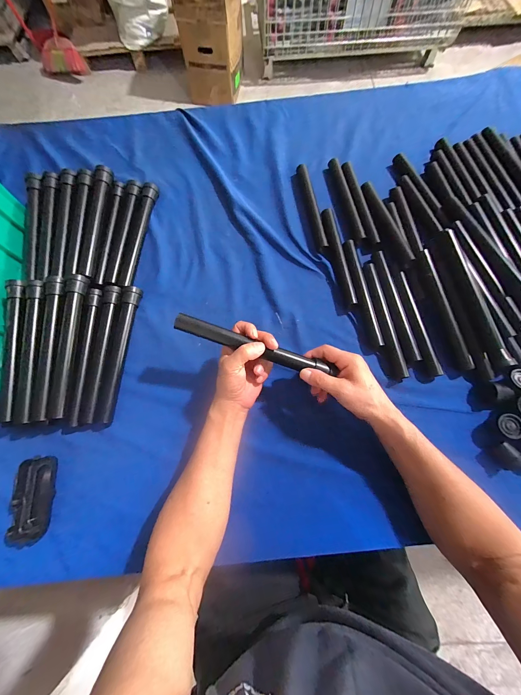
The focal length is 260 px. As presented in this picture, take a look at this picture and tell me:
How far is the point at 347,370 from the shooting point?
36.1 cm

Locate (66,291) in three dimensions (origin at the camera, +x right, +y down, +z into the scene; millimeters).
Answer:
(-337, -98, 440)

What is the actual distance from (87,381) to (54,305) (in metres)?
0.144

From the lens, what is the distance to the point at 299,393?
0.436 m

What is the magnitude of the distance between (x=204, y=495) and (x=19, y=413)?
1.064ft

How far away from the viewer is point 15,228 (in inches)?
19.81

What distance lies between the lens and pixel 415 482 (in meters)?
0.357

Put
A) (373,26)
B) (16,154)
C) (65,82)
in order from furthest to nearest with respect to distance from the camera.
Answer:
(65,82)
(373,26)
(16,154)

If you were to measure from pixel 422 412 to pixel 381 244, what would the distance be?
0.317m

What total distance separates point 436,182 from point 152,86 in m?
1.974

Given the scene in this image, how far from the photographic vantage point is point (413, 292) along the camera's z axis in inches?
18.45

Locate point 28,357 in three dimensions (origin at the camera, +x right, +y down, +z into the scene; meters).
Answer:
(-0.385, 0.017, 0.420)

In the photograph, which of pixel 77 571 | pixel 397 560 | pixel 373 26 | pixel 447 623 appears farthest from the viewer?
pixel 373 26

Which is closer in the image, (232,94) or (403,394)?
(403,394)

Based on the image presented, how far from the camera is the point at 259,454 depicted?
40.6 cm

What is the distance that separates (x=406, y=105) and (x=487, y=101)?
0.604 ft

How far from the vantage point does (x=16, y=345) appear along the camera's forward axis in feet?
1.389

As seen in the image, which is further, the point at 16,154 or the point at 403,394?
the point at 16,154

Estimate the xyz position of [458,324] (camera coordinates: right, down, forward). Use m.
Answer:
(0.334, -0.038, 0.438)

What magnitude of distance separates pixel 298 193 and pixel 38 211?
1.750 feet

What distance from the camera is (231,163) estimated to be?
588 millimetres

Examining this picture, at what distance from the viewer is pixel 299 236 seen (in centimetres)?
52.6

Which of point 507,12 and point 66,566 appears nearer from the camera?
point 66,566
